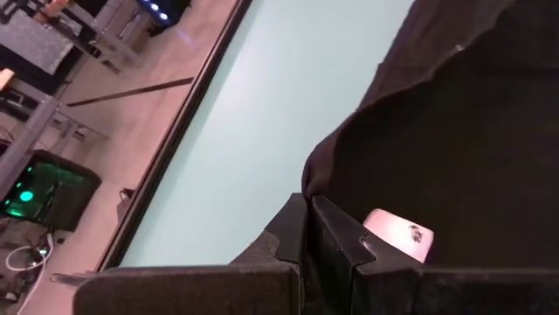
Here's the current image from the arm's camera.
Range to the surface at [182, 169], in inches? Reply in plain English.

The depth of the surface at [182, 169] is 14.6in.

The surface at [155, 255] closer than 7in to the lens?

no

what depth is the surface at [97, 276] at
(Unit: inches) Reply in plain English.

The surface at [97, 276] sits 1.4in from the camera.

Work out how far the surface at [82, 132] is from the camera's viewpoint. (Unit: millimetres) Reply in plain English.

The distance between the lens and the surface at [82, 132] is 2712mm.

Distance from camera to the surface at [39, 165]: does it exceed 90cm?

yes

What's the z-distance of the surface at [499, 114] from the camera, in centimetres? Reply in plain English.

The depth of the surface at [499, 114] is 19.1cm.

